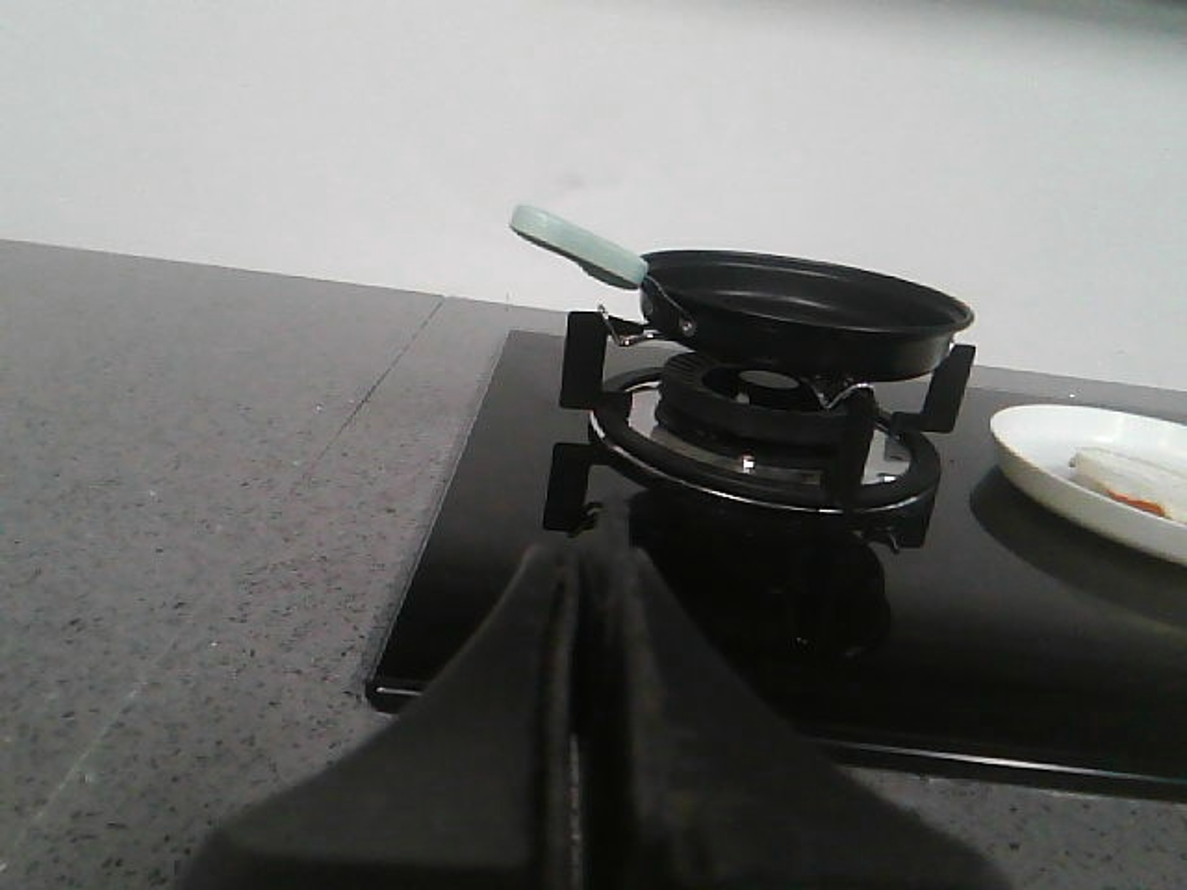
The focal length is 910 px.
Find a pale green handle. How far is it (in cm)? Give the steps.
Location: (579, 243)
Opposite edges: (512, 216), (643, 279)
Size in pixels = sqrt((643 - 512)**2 + (279 - 216)**2) = 145 px
Real size ~ 6.1 cm
Distance from the camera = focal length * real size / size in pixels = 910 * 6.1 / 145 = 38.3 cm
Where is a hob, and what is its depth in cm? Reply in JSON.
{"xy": [492, 575], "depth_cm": 31.8}
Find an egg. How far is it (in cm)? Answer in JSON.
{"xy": [1132, 475], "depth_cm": 45.9}
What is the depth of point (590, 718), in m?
0.102
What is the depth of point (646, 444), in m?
0.421
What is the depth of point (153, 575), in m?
0.296
